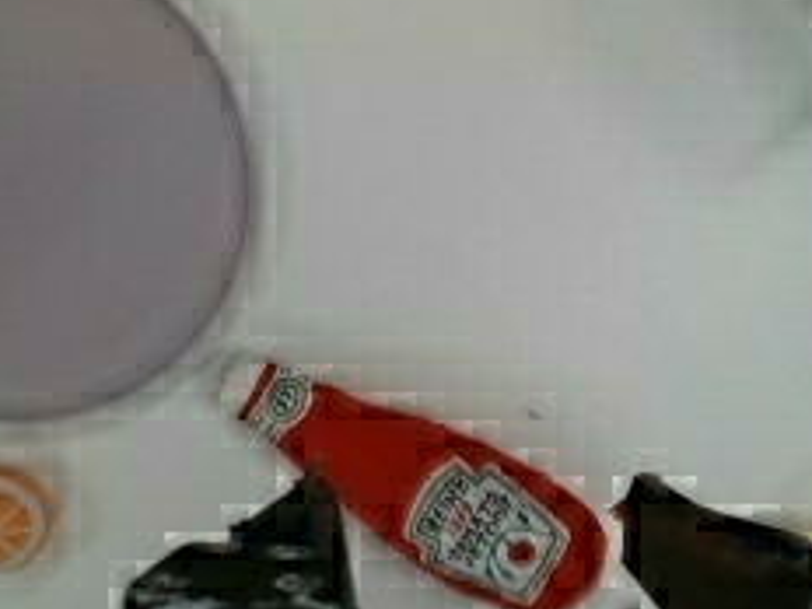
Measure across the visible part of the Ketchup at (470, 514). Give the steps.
Real span: about 18.7 cm
Edges: (250, 396), (595, 582)
Span in the image = sqrt((595 - 250)^2 + (582 - 396)^2) = 392 px
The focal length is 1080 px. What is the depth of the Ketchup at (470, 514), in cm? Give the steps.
Distance = focal length * real span / span in the image = 1080 * 18.7 / 392 = 51.5 cm
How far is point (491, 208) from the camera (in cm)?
56.4
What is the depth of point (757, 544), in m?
0.141
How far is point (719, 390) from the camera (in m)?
0.570
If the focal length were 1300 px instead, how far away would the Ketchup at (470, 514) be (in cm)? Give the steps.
Distance = focal length * real span / span in the image = 1300 * 18.7 / 392 = 62.0 cm
